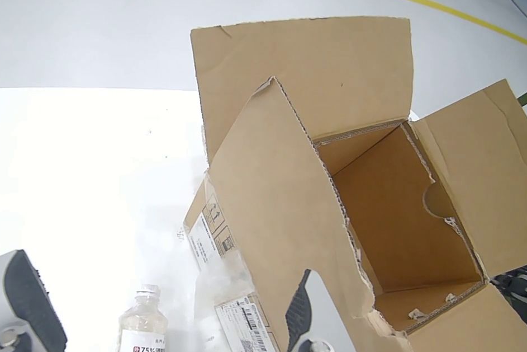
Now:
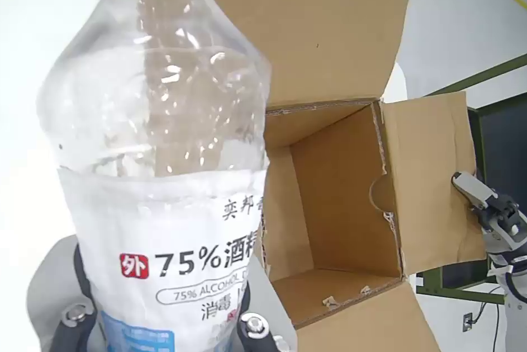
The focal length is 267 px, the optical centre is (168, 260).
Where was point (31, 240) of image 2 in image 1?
[66, 286]
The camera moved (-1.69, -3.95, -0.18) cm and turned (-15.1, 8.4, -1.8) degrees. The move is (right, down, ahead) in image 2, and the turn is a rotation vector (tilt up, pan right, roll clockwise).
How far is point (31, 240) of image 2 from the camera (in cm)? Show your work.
Same point in image 1: (66, 286)
Lens distortion: small
Without the rotation = (66, 286) rotated by (15.1, -8.4, 1.8) degrees = (17, 210)
Parallax in y = 210 - 240 = -30 px
Pixels from centre = 210 - 260 = -50 px
Depth = (focal length × move down - pixels from centre × move ahead) / parallax = (267 × (-3.95) - (-50) × (-0.18)) / (-30) = (-1054.65 - 9) / (-30) = -1063.65 / (-30) = 35.5 cm
